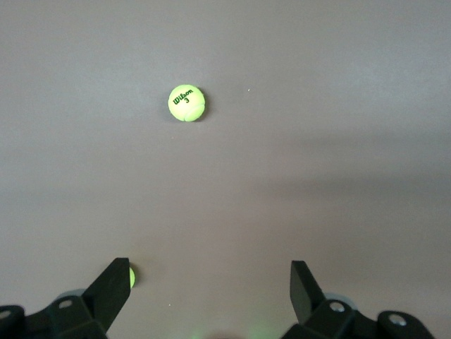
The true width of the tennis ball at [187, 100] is 6.6 cm.
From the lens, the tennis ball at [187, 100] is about 49.3 cm away.
